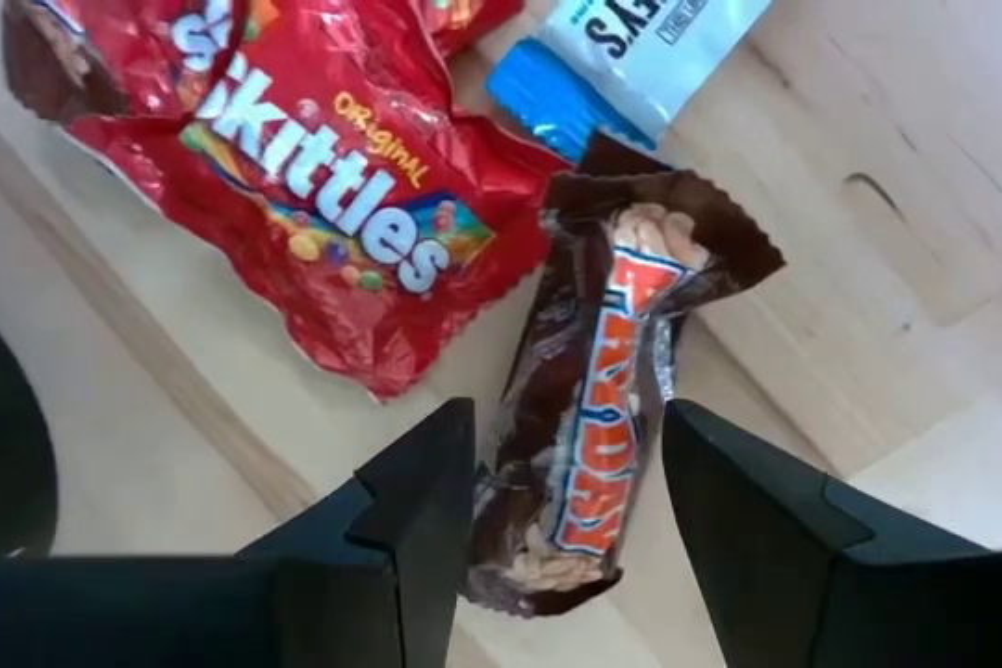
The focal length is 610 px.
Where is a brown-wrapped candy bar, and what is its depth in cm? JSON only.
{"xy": [661, 249], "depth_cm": 9.7}
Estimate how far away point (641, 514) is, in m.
0.130
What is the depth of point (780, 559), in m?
0.068
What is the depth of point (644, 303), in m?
0.099
